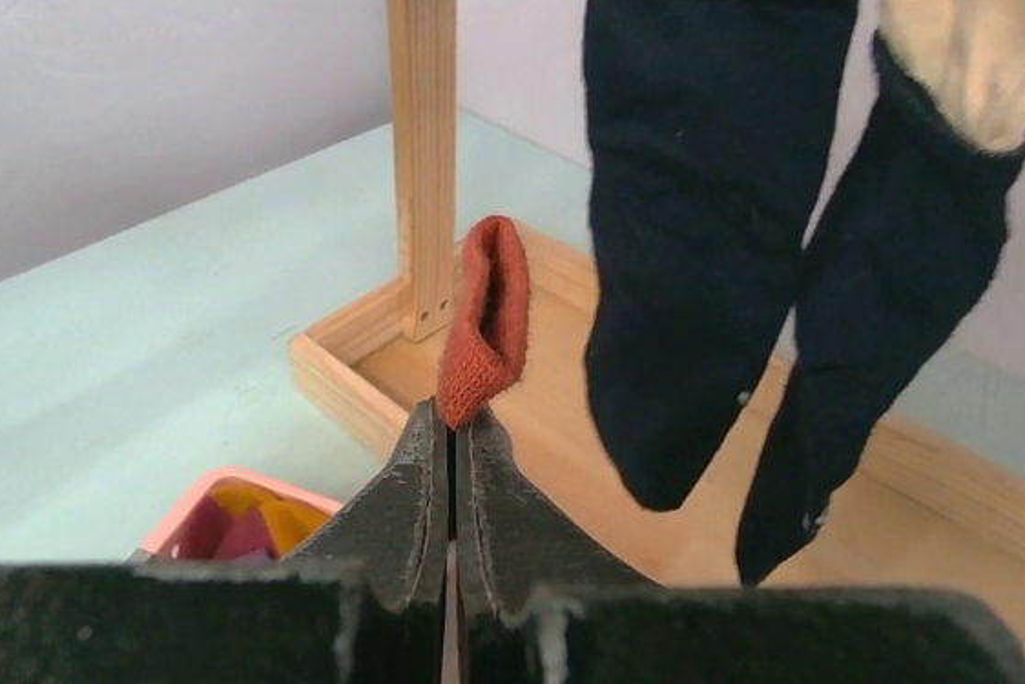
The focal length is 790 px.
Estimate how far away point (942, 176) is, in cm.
19.6
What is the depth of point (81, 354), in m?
0.645
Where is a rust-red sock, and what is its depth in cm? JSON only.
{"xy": [489, 316], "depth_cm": 14.7}
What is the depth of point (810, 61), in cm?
20.5
